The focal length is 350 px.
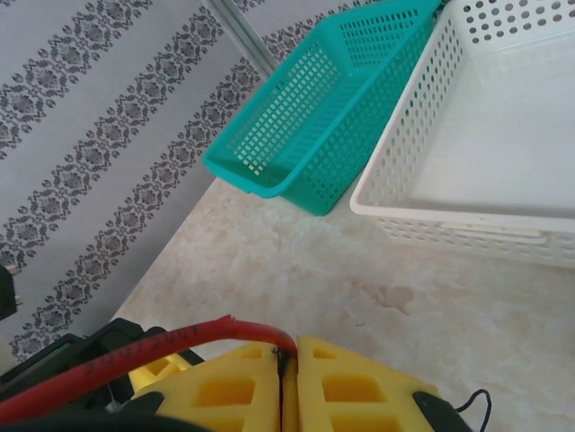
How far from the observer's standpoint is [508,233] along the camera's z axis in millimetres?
250

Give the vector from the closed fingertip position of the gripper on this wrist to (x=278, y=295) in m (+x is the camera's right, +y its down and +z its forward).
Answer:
(-0.012, 0.062, 0.361)

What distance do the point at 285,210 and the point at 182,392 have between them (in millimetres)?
490

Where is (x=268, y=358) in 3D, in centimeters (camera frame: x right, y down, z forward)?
(-0.4, 3.0, 7.8)

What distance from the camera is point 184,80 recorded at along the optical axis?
760 millimetres

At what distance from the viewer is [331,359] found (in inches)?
2.99

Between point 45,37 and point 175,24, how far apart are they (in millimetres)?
241

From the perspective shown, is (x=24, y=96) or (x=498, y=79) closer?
(x=498, y=79)

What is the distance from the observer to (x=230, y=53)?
2.669 feet

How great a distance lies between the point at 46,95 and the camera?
2.015ft

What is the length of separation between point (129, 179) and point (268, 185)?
1.051ft

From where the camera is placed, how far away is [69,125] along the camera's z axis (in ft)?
2.111

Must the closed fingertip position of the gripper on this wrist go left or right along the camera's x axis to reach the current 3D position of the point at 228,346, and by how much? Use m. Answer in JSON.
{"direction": "left", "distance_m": 0.077}

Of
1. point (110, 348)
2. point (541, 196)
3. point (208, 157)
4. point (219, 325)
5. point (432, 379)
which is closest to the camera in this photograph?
point (219, 325)

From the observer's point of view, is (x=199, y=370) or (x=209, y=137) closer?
(x=199, y=370)

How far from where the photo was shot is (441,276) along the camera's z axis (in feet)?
1.109

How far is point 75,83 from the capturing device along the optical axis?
637 millimetres

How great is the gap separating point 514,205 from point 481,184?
44 millimetres

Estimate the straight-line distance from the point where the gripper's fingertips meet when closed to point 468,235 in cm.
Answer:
25.1

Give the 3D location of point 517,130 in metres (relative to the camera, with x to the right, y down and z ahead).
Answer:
(0.247, -0.095, 0.376)

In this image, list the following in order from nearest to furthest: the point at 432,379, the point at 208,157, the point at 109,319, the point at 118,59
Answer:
1. the point at 432,379
2. the point at 208,157
3. the point at 118,59
4. the point at 109,319

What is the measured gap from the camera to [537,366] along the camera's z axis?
0.837 feet

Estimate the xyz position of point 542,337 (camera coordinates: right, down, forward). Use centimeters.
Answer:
(19.2, 8.8, 26.3)

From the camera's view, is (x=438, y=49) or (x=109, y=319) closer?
(x=438, y=49)

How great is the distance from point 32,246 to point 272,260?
46.7cm

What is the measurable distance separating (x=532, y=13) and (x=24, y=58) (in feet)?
2.468

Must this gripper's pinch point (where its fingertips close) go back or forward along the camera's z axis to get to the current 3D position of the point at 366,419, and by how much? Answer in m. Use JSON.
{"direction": "back", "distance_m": 0.035}
